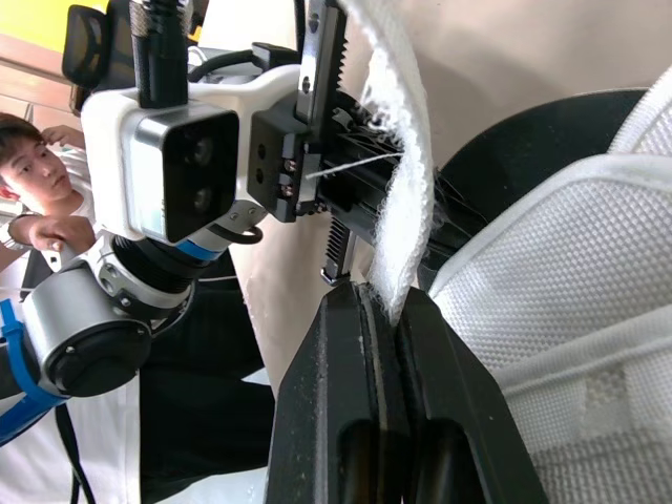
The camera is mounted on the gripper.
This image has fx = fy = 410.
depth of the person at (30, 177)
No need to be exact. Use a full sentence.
The depth of the person at (30, 177) is 0.94m.
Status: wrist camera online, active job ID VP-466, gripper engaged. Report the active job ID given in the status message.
The active job ID is VP-466.
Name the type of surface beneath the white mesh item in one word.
table
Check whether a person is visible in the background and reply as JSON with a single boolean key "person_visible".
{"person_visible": true}
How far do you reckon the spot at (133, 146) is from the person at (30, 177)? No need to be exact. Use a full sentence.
Taking depth into account, the spot at (133, 146) and the person at (30, 177) are 1.04m apart.
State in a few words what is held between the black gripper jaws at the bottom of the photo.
a frayed white strap
